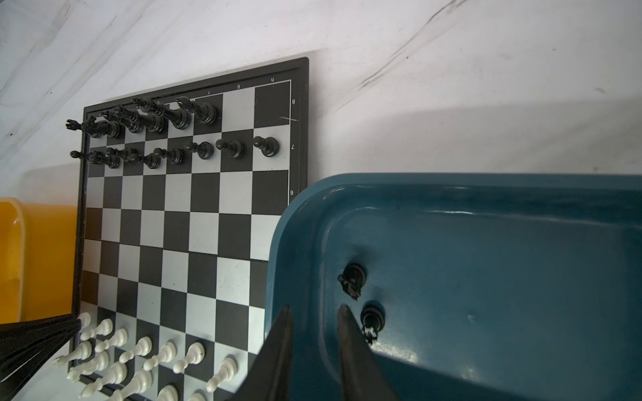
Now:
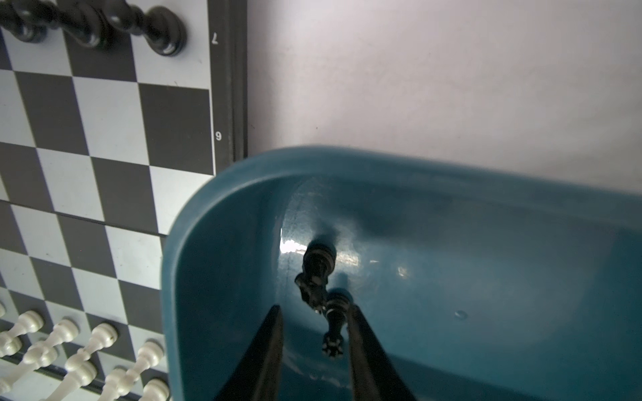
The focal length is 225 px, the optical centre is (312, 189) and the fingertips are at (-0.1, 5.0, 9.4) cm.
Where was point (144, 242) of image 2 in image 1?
[239, 266]
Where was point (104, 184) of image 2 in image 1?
[223, 229]
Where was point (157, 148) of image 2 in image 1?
[257, 204]
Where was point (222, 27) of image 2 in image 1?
[296, 142]
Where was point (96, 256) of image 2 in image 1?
[205, 282]
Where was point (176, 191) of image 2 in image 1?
[264, 228]
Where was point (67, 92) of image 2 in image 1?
[215, 180]
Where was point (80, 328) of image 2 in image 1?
[177, 350]
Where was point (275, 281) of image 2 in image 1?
[322, 298]
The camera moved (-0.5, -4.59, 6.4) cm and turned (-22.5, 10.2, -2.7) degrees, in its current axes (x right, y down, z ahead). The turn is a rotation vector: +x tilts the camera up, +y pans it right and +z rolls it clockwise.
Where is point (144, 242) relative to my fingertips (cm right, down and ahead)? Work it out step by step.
In image 1: (239, 266)
Lens distortion: small
Corrected for the turn = (239, 266) rotated by (22.5, -10.2, 2.7) degrees = (195, 172)
Parallax in y = 172 - 242 = -70 px
Pixels from centre = 172 - 189 = -17 px
Depth = (focal length * move down - pixels from centre * move ahead) / parallax = (225 * (-4.59) - (-17) * 6.4) / (-70) = (-1032.75 - (-108.8)) / (-70) = -923.95 / (-70) = 13.2 cm
Right of the camera ~ -9.9 cm
Down from the camera ~ 2.9 cm
Offset = (right, down, depth) - fingertips = (-9.9, 2.9, 13.2) - (-0.1, 5.0, 9.4) = (-9.8, -2.1, 3.8) cm
Between the fingers? no
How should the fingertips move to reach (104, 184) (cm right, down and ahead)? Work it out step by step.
In image 1: (223, 229)
Lens distortion: small
Corrected for the turn = (223, 229) rotated by (22.5, -10.2, 2.7) degrees = (171, 133)
Parallax in x = 171 - 104 = 67 px
Pixels from centre = 171 - 312 = -141 px
Depth = (focal length * move right - pixels from centre * move ahead) / parallax = (225 * (-0.5) - (-141) * 6.4) / 67 = (-112.5 - (-902.4)) / 67 = 789.9 / 67 = 11.8 cm
Right of the camera = (x - centre x) * depth / focal length = (104 - 312) * 11.8 / 225 = -10.9 cm
Down from the camera = (y - centre y) * depth / focal length = (184 - 189) * 11.8 / 225 = -0.3 cm
Offset = (right, down, depth) - fingertips = (-10.9, -0.3, 11.8) - (-0.1, 5.0, 9.4) = (-10.8, -5.3, 2.4) cm
Between the fingers? no
